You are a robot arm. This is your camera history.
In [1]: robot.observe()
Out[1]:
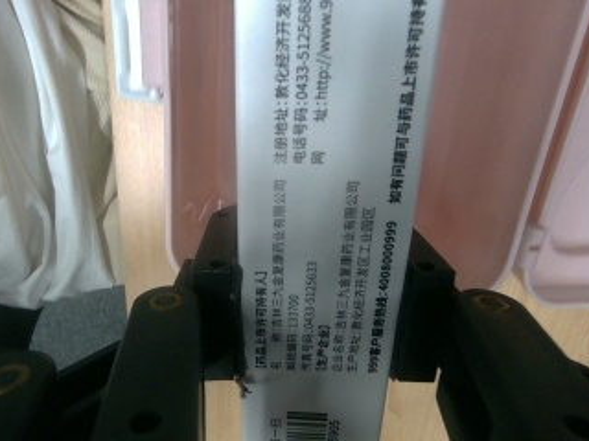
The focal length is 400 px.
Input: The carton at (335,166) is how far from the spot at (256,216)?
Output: 16 mm
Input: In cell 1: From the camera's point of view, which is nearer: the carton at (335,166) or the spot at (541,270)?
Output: the carton at (335,166)
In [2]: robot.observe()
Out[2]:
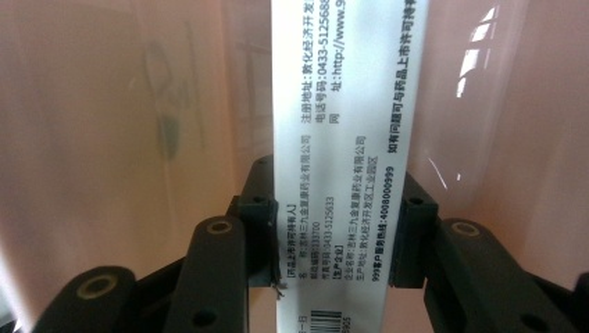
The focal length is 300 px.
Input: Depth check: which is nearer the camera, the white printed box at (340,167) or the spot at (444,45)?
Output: the white printed box at (340,167)
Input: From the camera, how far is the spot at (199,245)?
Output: 67 mm
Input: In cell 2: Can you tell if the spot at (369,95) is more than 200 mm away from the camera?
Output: no
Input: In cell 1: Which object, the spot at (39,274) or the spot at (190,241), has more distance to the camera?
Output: the spot at (39,274)
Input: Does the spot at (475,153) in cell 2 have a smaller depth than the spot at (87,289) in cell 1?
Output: yes
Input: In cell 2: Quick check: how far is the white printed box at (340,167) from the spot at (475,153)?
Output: 126 mm
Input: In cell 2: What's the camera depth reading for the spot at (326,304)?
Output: 84 mm
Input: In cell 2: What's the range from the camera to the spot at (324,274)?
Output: 81 mm
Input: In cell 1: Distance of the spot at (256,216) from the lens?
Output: 70 mm
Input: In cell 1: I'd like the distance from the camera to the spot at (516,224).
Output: 176 mm
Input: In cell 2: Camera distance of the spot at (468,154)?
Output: 162 mm
